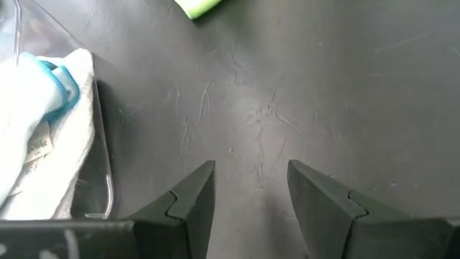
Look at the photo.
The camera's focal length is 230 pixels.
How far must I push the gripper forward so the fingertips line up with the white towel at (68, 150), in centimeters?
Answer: 8.3 centimeters
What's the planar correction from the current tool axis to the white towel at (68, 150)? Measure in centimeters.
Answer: Left: 15.0 centimeters, then down: 2.7 centimeters
